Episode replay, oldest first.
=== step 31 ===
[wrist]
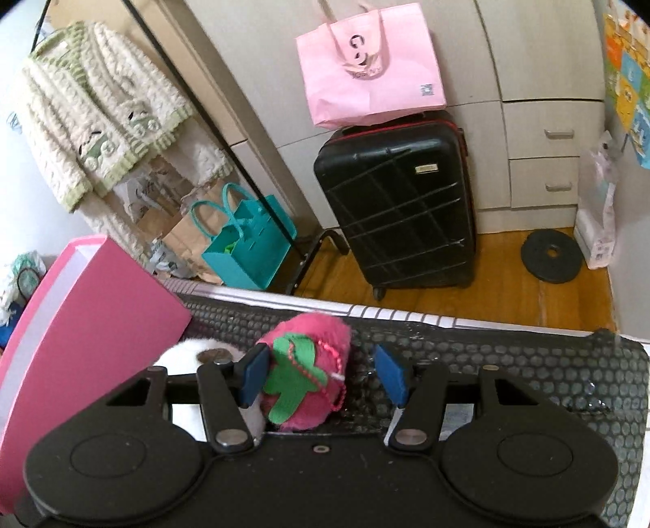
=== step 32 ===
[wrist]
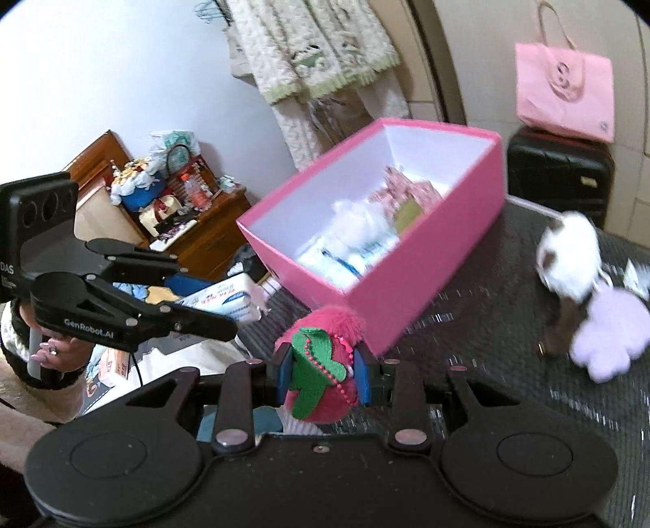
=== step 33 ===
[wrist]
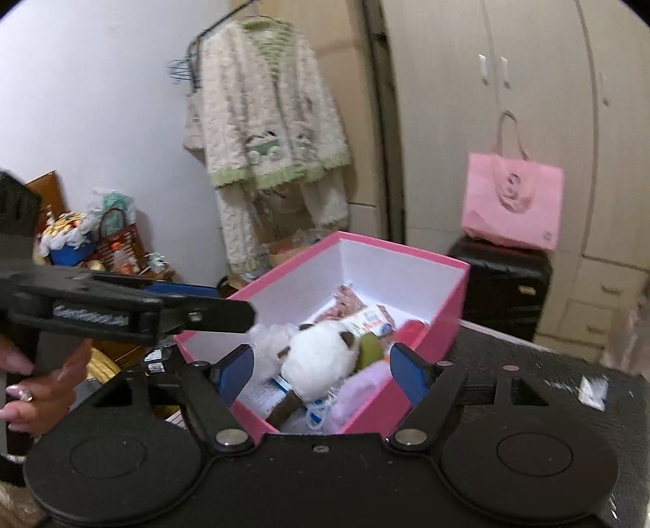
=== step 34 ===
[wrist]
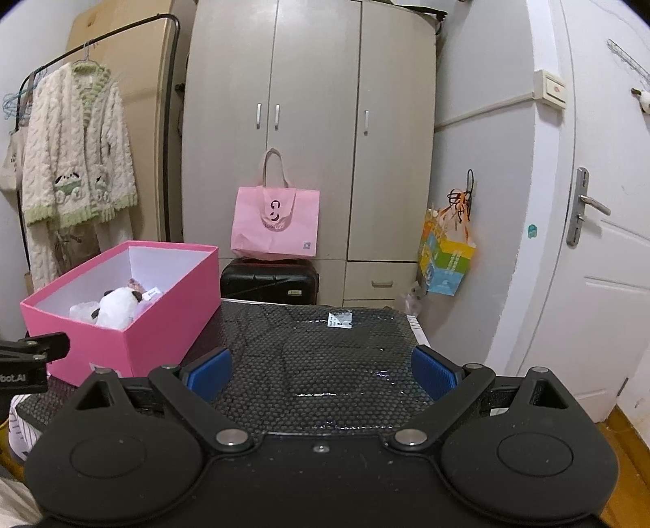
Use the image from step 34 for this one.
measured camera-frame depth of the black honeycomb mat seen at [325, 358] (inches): 16
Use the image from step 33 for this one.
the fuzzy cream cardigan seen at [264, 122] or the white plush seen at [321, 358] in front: white plush
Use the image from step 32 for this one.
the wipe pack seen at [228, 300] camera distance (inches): 8
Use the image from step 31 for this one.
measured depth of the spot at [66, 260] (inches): 11
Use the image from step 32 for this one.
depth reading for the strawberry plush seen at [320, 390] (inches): 5
